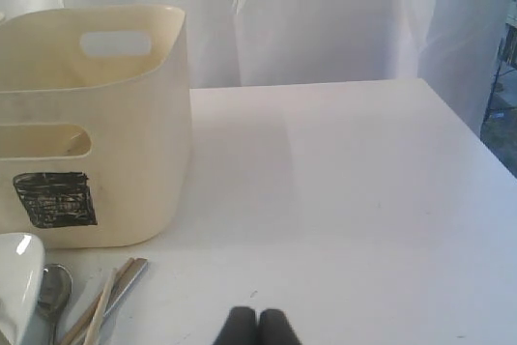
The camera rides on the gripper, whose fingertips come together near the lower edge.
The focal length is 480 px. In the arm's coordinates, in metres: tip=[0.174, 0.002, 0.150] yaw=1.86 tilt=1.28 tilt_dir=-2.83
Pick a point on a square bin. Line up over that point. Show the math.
Square bin: pixel (124, 127)
Going straight down, the gripper lands: below the image
Error right in the image ≈ -0.091 m
Error up in the image ≈ 0.218 m
Image right, in the arm's axes = (cos(yaw), sin(yaw)) = (cos(1.86), sin(1.86)) = (-0.285, 0.958)
Image up, in the arm's axes = (-sin(yaw), cos(yaw)) = (-0.958, -0.285)
Move = error right × image right + error up × image up = -0.091 × (-0.285, 0.958) + 0.218 × (-0.958, -0.285) = (-0.183, -0.149) m
New position = tip + move = (0.174, 0.002) + (-0.183, -0.149) = (-0.009, -0.147) m
Length of the move = √((-0.183)² + (-0.149)²) = 0.236 m
Already lined up (within 0.02 m)? 0.236 ≥ 0.02, so no
